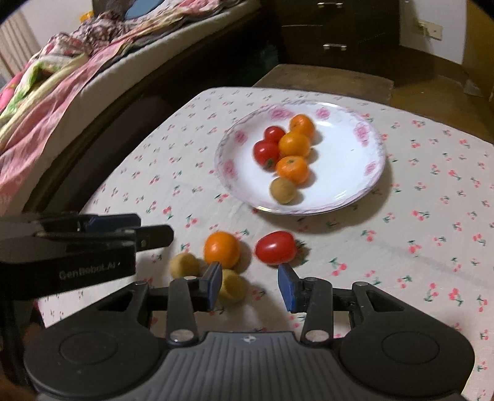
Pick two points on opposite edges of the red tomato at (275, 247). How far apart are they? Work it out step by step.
True size ≈ 3.7 cm
Edge pixels: (255, 255), (296, 241)
Apparent size = √((296 - 255)² + (255 - 241)²) = 43 px
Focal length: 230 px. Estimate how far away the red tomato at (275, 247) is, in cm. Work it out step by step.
Distance = focal length · true size / apparent size = 230 · 3.7 / 43 = 19.8 cm
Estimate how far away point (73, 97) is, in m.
0.274
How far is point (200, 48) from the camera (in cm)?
50.7
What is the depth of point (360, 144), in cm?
23.9
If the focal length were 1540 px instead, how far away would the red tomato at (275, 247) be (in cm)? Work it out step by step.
Distance = focal length · true size / apparent size = 1540 · 3.7 / 43 = 132.5 cm
